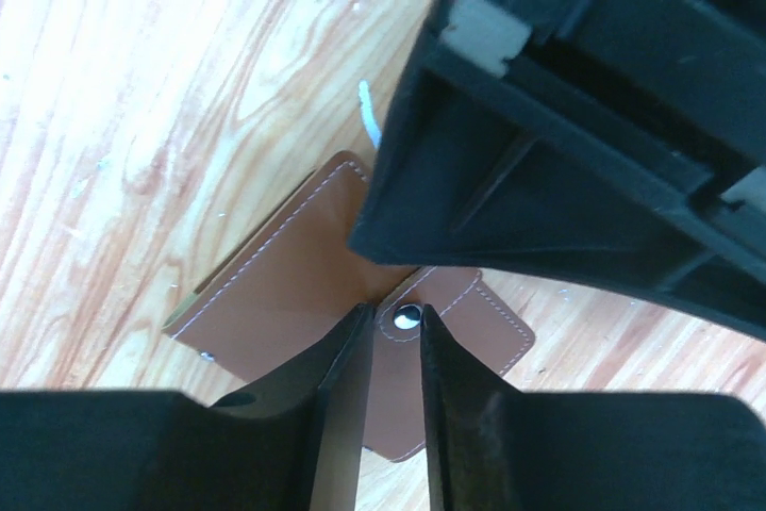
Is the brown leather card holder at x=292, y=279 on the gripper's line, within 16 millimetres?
no
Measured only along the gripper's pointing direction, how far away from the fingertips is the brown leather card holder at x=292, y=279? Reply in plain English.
Roughly 5 millimetres ahead of the tips.
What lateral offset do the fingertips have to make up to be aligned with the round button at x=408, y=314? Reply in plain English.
5 millimetres to the right, roughly.
